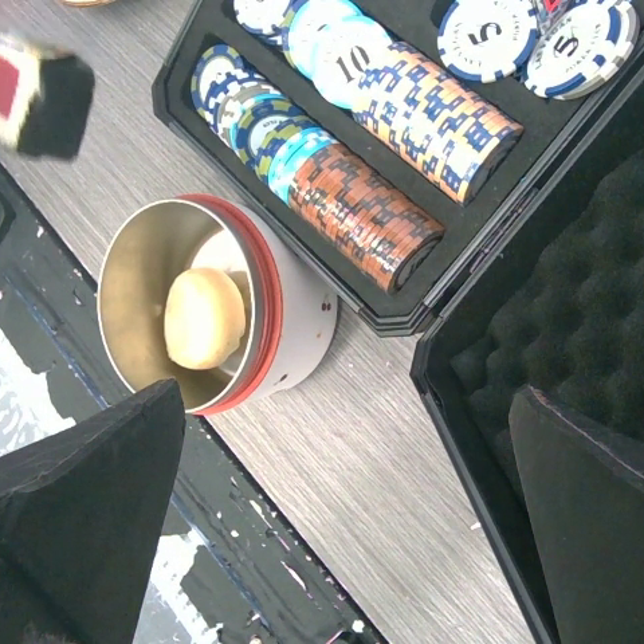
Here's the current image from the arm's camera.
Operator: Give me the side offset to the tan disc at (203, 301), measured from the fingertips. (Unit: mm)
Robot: 80 to the left
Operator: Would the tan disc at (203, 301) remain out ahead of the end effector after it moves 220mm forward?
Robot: No
